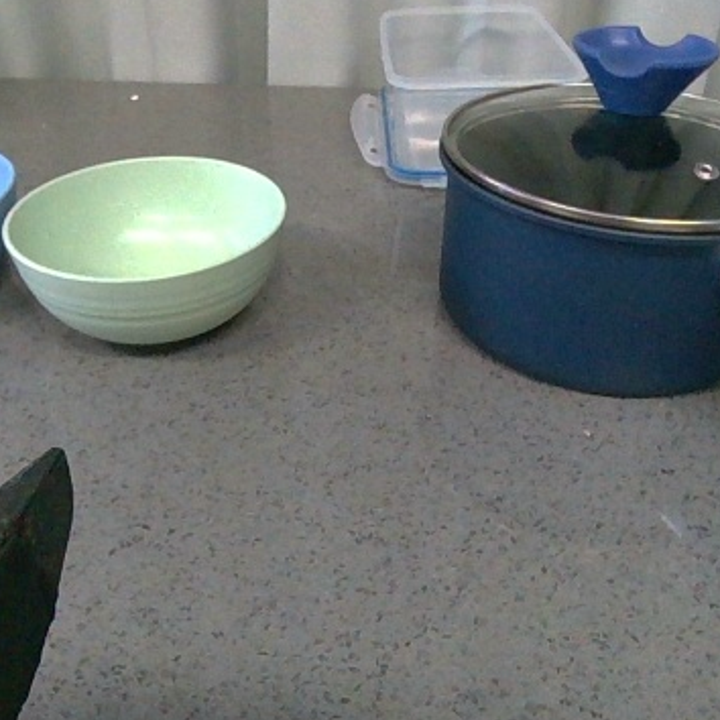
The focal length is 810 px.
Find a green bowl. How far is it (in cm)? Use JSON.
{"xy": [143, 251], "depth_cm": 43.8}
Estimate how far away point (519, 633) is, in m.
0.252
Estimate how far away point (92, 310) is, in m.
0.343
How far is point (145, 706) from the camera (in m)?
0.232
